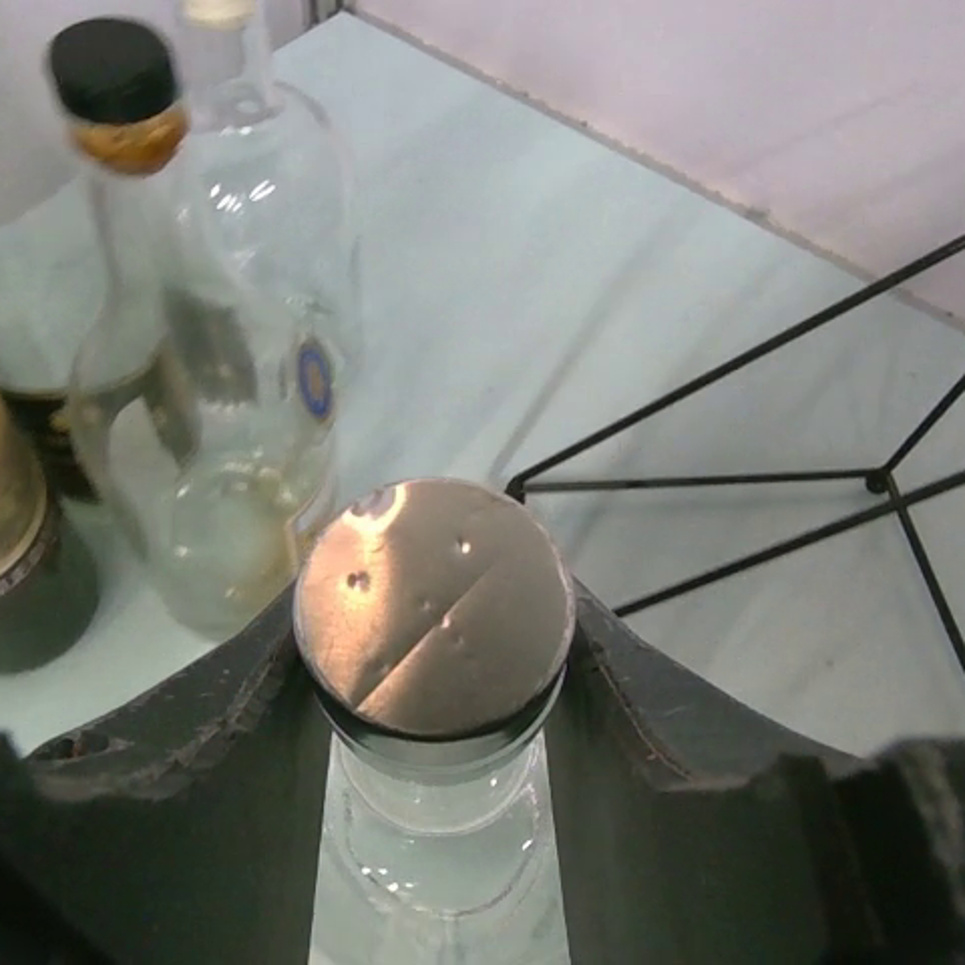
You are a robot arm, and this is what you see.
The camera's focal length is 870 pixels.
If my eyes are on the black cap at <109, 55> and I'm where the camera is, should I glance left or right to spot the silver cap at <435, 588>? -> right
If you trim the photo inward from its right edge, which gets cut off first, the black cap at <109, 55> or the silver cap at <435, 588>? -> the silver cap
A helper must lay a rope straight from the camera to one object. Which requires the longest rope, the silver cap at <435, 588> or the black cap at <109, 55>? -> the black cap
Suppose a depth sensor's output is colored so far things are bright and near things are dark. Which of the silver cap at <435, 588> or the black cap at <109, 55> shows up brighter? -> the black cap
